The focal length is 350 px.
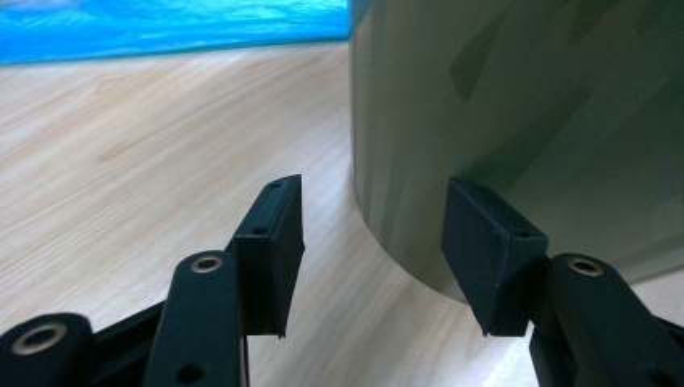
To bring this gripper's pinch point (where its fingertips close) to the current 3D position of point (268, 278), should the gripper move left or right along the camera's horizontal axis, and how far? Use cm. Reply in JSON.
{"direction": "left", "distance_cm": 2.6}

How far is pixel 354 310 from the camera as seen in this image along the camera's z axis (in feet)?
0.554

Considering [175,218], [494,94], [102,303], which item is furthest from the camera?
[175,218]

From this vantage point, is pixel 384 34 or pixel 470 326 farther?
pixel 470 326

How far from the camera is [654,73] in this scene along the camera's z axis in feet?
0.202

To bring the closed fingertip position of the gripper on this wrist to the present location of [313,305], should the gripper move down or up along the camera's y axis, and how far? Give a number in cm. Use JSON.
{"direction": "down", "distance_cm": 4.7}

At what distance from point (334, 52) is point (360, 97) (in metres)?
0.156

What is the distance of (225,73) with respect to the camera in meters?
0.257

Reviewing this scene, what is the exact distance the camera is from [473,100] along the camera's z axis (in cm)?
9.8

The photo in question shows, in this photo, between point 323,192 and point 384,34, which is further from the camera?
point 323,192

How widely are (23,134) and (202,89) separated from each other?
0.364 ft

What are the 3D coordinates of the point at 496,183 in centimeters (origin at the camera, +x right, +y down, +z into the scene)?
(4.2, -0.3, 9.6)

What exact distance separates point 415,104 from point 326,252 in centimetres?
9.9

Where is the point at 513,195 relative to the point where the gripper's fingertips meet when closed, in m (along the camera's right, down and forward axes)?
(0.037, -0.007, -0.018)

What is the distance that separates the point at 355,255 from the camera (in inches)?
7.26

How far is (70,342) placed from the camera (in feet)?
0.171

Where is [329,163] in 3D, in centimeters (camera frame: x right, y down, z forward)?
(-0.8, -1.9, 21.6)

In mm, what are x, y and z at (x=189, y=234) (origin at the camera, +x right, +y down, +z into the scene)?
(-81, 22, 186)

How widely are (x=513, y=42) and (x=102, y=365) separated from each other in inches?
4.19

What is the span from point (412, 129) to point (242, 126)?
14.3 centimetres

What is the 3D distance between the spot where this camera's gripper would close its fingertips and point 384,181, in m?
0.041

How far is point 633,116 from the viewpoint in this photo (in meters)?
0.068

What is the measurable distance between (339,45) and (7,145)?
0.761ft

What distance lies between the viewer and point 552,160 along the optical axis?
83mm

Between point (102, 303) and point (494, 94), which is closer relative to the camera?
point (494, 94)

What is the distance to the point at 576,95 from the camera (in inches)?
2.75

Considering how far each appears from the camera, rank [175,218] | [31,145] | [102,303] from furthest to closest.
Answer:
[31,145], [175,218], [102,303]
